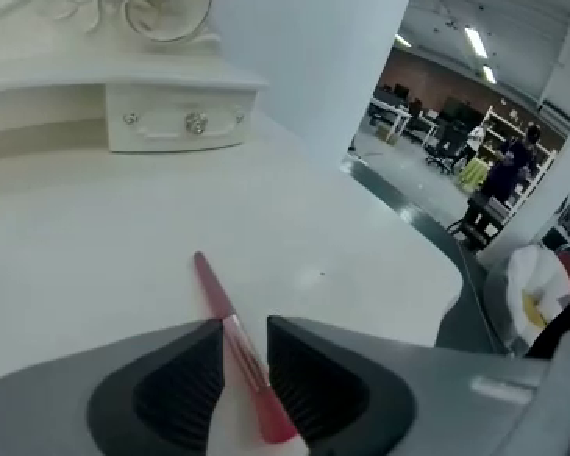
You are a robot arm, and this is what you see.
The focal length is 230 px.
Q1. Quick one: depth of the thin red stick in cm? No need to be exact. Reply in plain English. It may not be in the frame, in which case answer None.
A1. The camera is separated from the thin red stick by 14 centimeters.

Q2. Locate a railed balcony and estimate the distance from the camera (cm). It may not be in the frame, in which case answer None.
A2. None

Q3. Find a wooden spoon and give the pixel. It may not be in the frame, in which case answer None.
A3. None

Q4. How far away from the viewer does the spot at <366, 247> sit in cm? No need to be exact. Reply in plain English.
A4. The camera depth at the spot at <366, 247> is 23 centimeters.

